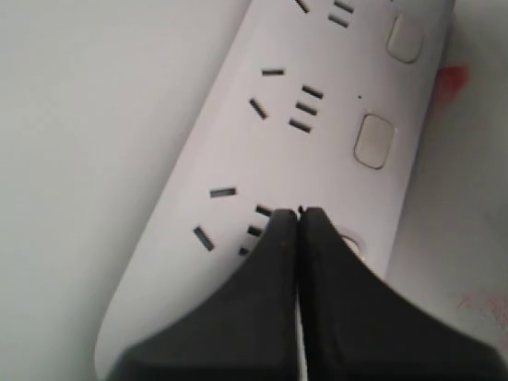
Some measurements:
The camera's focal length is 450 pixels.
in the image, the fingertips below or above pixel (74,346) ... Above
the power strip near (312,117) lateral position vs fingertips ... Right 0.2 in
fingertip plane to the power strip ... 2.0 in
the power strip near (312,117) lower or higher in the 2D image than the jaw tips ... Higher
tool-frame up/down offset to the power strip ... Up 0.9 in
